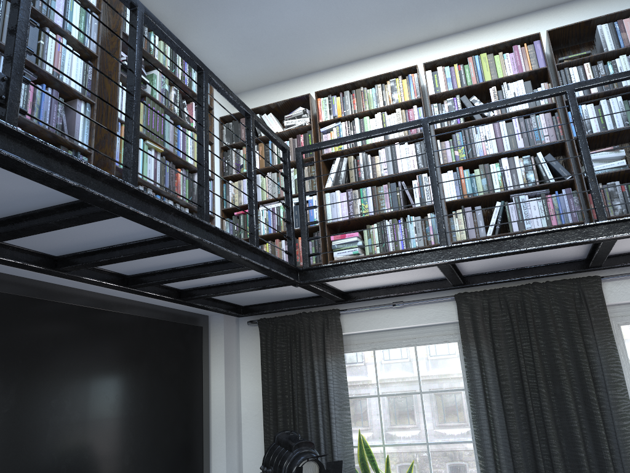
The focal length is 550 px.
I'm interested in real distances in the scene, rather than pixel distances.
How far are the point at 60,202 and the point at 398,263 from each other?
1885mm

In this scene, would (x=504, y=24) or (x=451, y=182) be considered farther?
(x=504, y=24)

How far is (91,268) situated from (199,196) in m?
0.90

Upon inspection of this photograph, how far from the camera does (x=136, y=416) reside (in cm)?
331

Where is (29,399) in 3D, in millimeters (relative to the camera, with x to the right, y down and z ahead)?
(-1380, 892, 2633)

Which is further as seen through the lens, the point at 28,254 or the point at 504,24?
the point at 504,24

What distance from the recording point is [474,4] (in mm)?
4188

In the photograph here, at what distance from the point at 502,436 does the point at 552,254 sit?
3.96 feet

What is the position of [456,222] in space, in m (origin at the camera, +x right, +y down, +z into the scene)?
(0.99, 0.06, 3.81)

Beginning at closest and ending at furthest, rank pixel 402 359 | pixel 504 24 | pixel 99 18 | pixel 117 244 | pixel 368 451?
pixel 117 244 < pixel 99 18 < pixel 368 451 < pixel 402 359 < pixel 504 24

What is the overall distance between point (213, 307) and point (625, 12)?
3.58 meters

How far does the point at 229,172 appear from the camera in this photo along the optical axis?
4.62 metres

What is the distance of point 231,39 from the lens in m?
4.39

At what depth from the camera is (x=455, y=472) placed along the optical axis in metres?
3.75

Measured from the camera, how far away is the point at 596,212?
114 inches

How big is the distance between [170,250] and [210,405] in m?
2.06

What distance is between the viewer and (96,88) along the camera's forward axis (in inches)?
113

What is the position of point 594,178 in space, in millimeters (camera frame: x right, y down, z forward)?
(1503, -192, 2937)

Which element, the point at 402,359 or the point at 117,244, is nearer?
the point at 117,244

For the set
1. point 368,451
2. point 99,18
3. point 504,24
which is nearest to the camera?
point 99,18

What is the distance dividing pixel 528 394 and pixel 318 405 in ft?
4.74

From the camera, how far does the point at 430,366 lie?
400 cm

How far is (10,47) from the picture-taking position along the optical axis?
1.59 meters
